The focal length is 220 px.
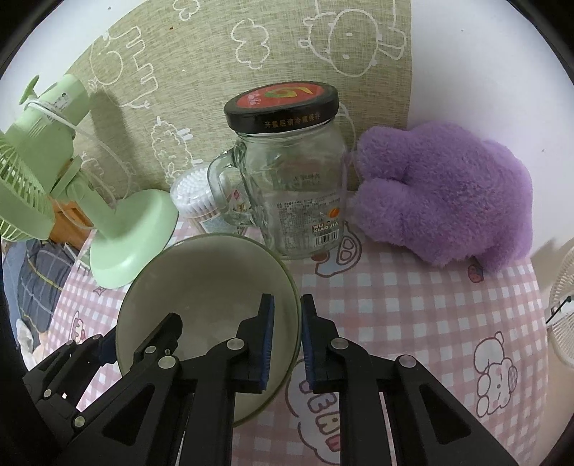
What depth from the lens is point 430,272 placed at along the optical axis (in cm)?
17.3

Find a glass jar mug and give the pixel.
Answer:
(294, 194)

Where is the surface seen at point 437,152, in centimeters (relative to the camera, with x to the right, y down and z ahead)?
(12.5, -7.7, 13.8)

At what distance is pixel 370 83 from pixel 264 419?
0.29 meters

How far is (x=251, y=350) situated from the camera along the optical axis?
76 millimetres

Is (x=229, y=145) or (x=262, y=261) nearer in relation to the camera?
(x=262, y=261)

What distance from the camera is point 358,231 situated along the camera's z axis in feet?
0.70

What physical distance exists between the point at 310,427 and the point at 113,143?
419 mm

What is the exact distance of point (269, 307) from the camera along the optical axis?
0.335 ft

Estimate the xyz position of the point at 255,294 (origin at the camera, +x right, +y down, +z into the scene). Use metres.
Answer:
(-0.018, 0.031, 0.136)

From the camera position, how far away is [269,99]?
105 millimetres

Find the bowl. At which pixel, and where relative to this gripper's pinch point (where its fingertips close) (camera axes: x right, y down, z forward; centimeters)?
[204, 280], offset (-5.9, -1.2, 2.0)

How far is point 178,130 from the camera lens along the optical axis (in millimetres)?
220

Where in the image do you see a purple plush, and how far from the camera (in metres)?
(445, 194), 0.140 metres

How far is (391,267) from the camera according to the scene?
0.18 metres

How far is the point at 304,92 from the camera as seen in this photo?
0.349ft

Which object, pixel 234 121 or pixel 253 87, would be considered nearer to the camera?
pixel 234 121

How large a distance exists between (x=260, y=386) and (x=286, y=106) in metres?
0.12

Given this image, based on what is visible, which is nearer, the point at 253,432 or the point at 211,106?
the point at 253,432

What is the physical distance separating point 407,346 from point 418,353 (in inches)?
0.49
